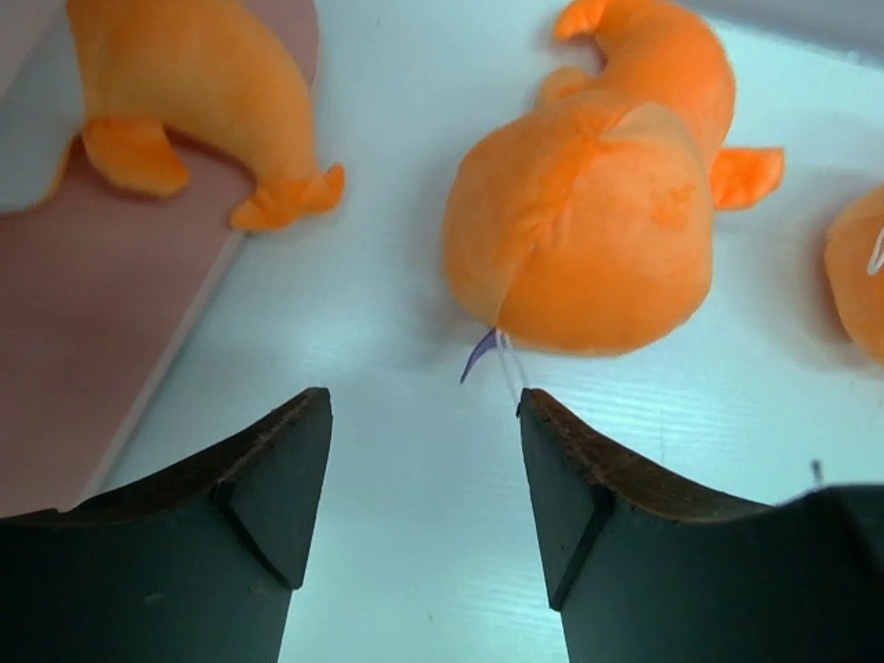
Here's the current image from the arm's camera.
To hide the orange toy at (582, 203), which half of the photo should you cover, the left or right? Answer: right
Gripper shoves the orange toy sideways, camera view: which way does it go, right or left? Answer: right
